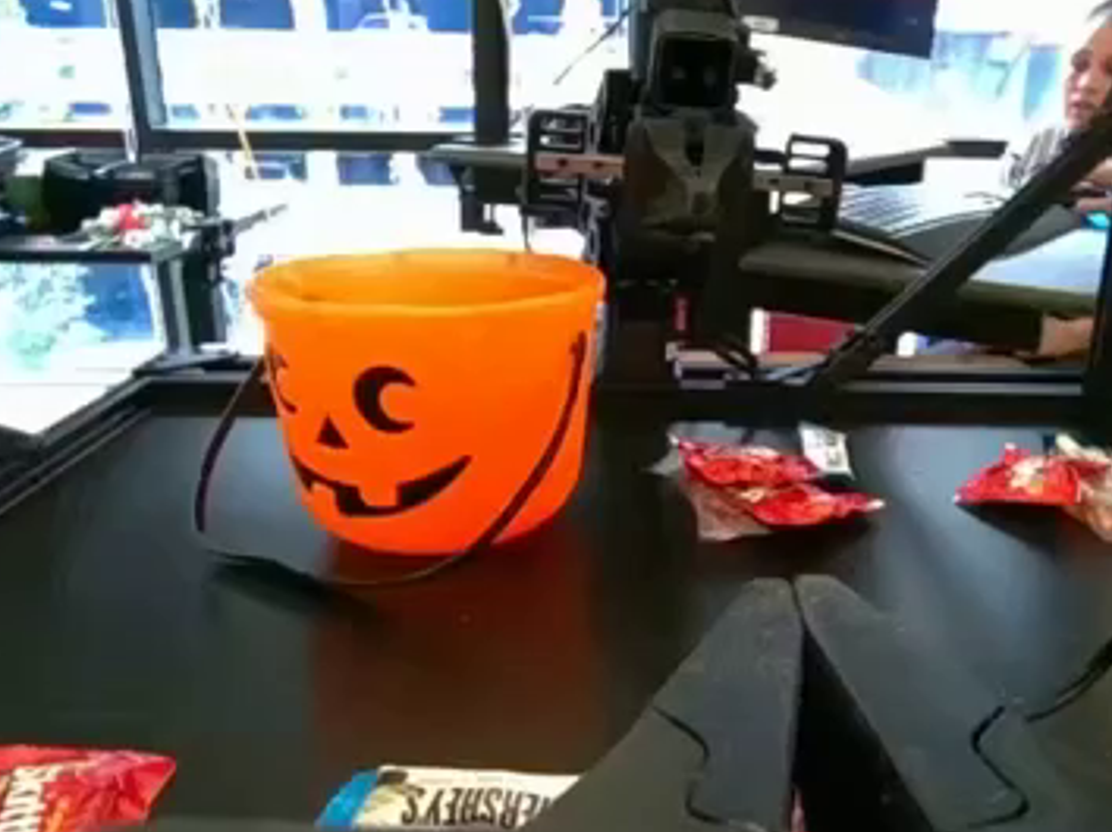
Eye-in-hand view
If the red crinkly packet seen at x=7, y=802 swapped spots with whatever lies at the centre of the frame, would the centre item head left or right?
left
Which way in the image would the round orange plastic cup need to slide to cover the red crinkly packet seen at x=7, y=802, right or left?
left
If you crop this photo from the top edge downward, is the red crinkly packet seen at x=7, y=802 the last of the two to be cut away, compared with the round orange plastic cup?
yes
If a horizontal line swept up the image from its bottom edge, which would it touch first, the red crinkly packet seen at x=7, y=802 or the round orange plastic cup?
the red crinkly packet
